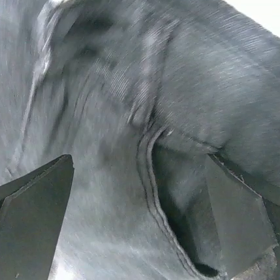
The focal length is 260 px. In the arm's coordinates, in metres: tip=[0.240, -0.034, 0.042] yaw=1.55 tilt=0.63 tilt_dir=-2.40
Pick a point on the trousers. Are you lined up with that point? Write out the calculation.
Trousers: pixel (101, 181)
Where the gripper would land if lowered vertically: (141, 156)
Offset right in the picture ≈ -0.029 m
Offset up in the picture ≈ -0.026 m
Picture right, in the arm's axes = (cos(yaw), sin(yaw)) = (cos(1.55), sin(1.55)) = (0.021, 1.000)
Picture up, in the arm's axes = (-sin(yaw), cos(yaw)) = (-1.000, 0.021)
Move = offset right · picture right + offset up · picture up = -0.029 · (0.021, 1.000) + (-0.026) · (-1.000, 0.021) = (0.025, -0.030) m
Target = tip + move = (0.240, -0.034) + (0.025, -0.030) = (0.265, -0.064) m
Length of the move = √(0.025² + (-0.030)²) = 0.039 m
Lined up (within 0.02 m)? 0.039 ≥ 0.02, so no
